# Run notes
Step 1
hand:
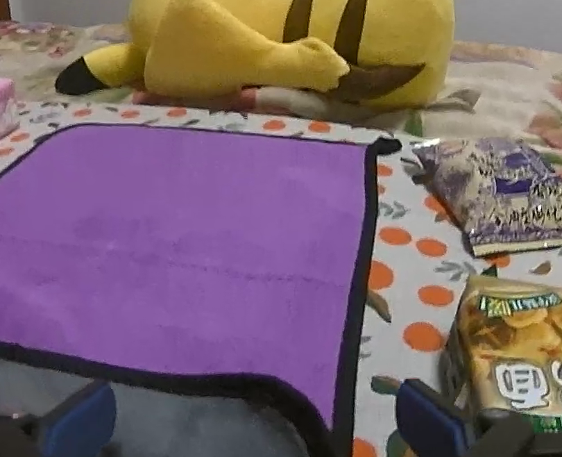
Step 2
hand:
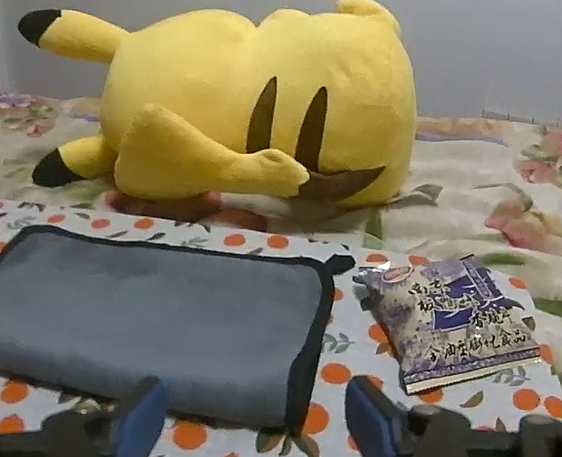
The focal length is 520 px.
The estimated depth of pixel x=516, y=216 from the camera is 0.605 meters.
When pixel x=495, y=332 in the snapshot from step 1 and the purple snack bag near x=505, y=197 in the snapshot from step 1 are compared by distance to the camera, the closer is pixel x=495, y=332 in the snapshot from step 1.
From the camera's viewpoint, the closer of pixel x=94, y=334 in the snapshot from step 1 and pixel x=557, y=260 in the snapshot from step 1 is pixel x=94, y=334 in the snapshot from step 1.
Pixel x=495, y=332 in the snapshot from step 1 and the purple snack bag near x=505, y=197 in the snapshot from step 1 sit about 0.160 meters from each other.
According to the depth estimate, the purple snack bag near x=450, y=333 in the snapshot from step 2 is 0.353 meters from the camera.
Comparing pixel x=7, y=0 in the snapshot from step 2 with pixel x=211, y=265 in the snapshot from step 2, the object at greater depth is pixel x=7, y=0 in the snapshot from step 2.
